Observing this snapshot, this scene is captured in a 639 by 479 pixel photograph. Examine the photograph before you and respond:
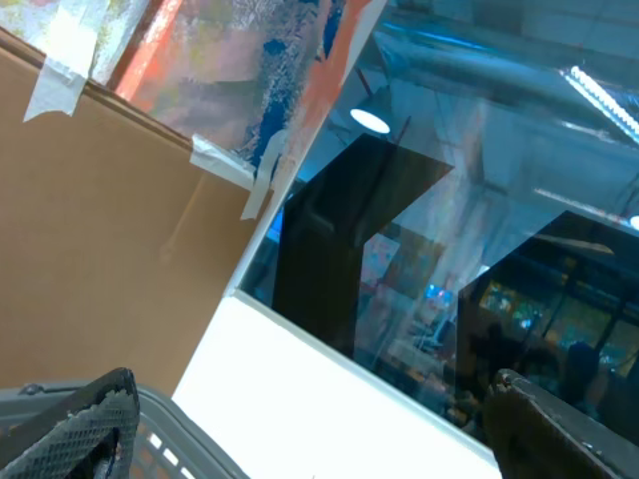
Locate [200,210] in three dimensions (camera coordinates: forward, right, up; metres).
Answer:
(0.745, -0.207, 0.050)

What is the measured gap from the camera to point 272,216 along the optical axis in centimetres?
94.1

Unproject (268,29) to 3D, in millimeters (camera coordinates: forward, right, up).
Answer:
(701, -84, 342)

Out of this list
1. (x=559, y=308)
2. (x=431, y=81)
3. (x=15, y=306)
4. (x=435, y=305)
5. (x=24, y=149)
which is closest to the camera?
(x=24, y=149)

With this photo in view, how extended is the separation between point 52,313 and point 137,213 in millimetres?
180

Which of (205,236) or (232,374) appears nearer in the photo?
(205,236)

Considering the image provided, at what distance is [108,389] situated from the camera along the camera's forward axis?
8.4 centimetres

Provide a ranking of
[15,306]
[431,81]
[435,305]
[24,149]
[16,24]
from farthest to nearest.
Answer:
[431,81] → [435,305] → [15,306] → [24,149] → [16,24]

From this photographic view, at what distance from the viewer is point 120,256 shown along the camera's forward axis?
0.643 metres

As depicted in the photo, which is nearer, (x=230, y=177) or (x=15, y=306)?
(x=15, y=306)

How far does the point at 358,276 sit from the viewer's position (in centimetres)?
86.9

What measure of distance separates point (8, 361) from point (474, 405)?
0.725 metres

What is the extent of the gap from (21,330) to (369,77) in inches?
30.58

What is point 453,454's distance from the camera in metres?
0.754

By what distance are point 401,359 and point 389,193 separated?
1.061 ft

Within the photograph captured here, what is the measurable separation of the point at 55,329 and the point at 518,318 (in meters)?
0.733

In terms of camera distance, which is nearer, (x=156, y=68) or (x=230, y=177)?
(x=156, y=68)

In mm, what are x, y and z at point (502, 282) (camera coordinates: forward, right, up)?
(767, 322, -76)

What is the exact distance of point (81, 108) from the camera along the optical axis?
50.3 cm

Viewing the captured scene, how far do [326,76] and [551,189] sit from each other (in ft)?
1.577

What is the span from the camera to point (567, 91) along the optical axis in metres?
0.767

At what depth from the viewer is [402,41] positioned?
906mm

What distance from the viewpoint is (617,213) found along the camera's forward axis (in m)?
0.716
